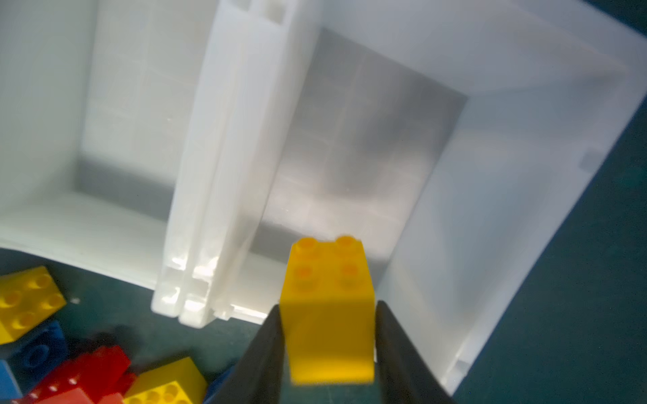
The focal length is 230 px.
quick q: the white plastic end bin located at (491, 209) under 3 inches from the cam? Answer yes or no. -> no
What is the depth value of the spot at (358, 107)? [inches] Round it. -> Close to 6 inches.
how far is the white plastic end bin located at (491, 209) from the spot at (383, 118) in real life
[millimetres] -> Approximately 78 millimetres.
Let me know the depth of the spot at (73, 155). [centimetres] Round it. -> It's 14 centimetres away.
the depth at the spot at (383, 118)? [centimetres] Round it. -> 15 centimetres, roughly.
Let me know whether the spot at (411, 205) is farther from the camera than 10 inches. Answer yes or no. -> no
